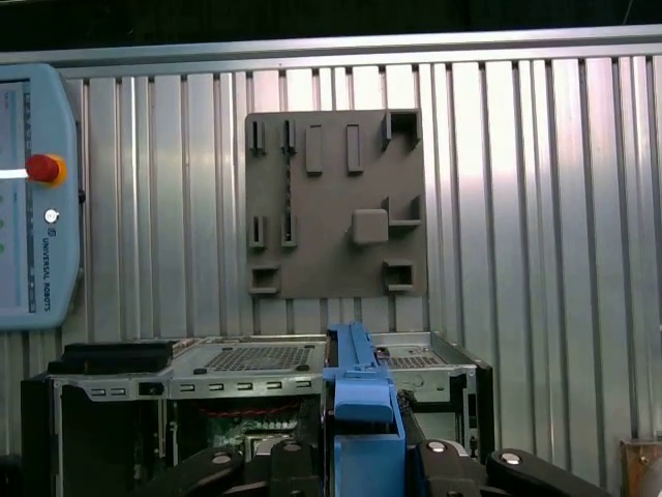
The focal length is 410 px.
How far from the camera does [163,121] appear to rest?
0.48 meters

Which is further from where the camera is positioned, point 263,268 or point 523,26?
point 523,26

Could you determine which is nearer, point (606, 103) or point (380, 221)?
point (380, 221)

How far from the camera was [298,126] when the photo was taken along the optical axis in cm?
47.4

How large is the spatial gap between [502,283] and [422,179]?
0.15 meters

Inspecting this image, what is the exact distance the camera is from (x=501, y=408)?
18.67 inches

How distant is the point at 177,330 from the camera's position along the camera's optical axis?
1.562ft

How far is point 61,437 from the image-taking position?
0.32 m

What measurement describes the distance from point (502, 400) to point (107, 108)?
1.906 feet

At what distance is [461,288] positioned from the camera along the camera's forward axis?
47.8 cm

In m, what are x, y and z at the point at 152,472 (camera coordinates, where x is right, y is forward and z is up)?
(-0.199, 0.457, -0.246)

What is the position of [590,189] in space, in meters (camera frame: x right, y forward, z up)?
(0.307, 0.479, 0.076)

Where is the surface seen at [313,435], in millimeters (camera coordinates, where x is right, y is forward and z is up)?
(-5, 122, -54)

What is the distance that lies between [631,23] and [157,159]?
5.121 feet

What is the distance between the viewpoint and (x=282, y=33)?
1.29 metres

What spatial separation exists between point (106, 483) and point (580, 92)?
66.8 centimetres

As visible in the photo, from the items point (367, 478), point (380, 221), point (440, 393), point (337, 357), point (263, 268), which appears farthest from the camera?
point (263, 268)

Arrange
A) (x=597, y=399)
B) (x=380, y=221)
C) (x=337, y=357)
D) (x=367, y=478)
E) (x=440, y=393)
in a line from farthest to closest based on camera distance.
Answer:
(x=597, y=399)
(x=380, y=221)
(x=440, y=393)
(x=337, y=357)
(x=367, y=478)

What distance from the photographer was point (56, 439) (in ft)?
1.03

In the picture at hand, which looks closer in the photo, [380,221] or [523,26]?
[380,221]

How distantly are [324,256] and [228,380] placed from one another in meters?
0.20

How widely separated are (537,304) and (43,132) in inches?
23.15

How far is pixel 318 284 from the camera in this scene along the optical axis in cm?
47.4
